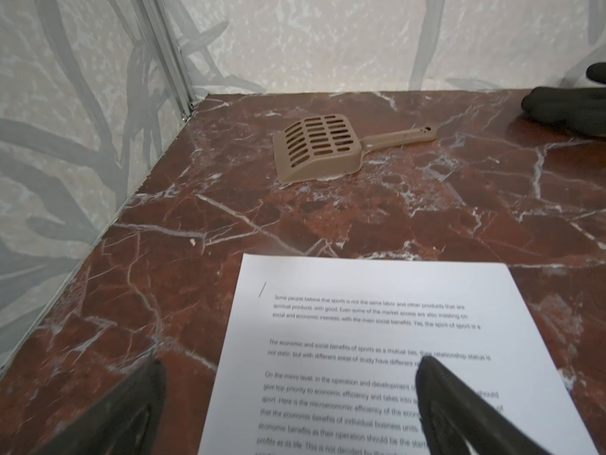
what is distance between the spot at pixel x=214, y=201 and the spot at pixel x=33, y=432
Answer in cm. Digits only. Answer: 20
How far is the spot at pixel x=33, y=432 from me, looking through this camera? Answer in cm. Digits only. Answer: 15
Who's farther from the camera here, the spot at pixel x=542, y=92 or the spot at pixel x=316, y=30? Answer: spot at pixel x=316, y=30
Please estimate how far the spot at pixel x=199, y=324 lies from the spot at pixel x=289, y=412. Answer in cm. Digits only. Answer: 9
